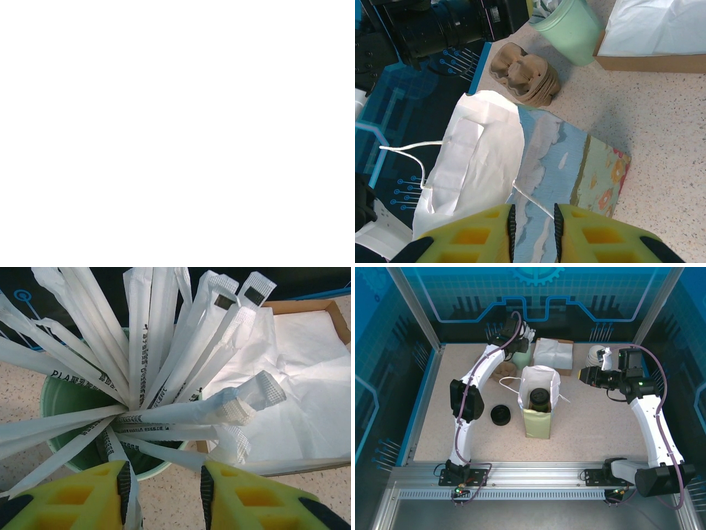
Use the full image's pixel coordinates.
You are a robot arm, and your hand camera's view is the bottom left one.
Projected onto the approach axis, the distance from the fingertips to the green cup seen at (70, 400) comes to 9 centimetres.
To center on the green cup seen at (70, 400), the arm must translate left.
